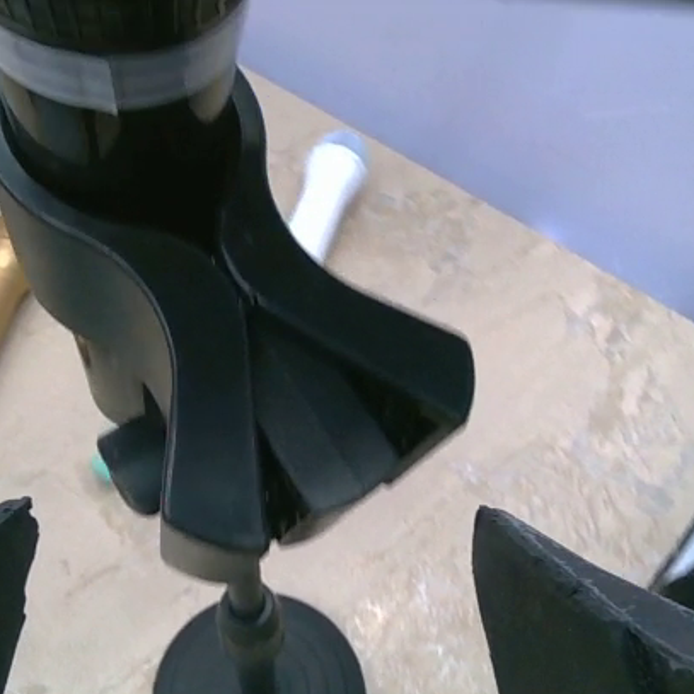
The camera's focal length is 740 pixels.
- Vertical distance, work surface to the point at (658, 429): 0 mm.
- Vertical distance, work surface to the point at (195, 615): 0 mm.
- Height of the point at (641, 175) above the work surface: 62 mm.
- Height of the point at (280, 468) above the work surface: 303 mm.
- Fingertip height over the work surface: 264 mm.
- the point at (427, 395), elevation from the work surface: 311 mm.
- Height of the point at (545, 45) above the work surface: 117 mm.
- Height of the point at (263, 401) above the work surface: 309 mm.
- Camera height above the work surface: 400 mm.
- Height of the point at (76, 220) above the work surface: 325 mm.
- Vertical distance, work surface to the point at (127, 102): 347 mm.
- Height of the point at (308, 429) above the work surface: 307 mm.
